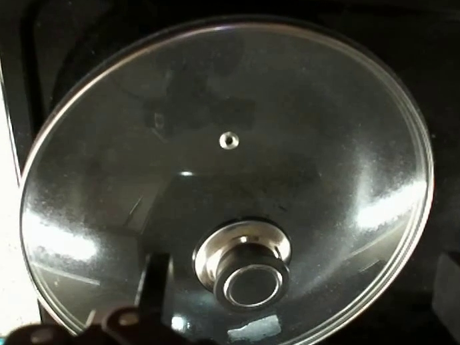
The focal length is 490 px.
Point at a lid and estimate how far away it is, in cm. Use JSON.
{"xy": [232, 156], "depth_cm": 27.0}
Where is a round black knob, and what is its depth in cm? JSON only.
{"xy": [250, 285], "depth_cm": 28.1}
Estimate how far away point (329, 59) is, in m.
0.262
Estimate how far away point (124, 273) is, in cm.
31.4
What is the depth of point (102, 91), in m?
0.248
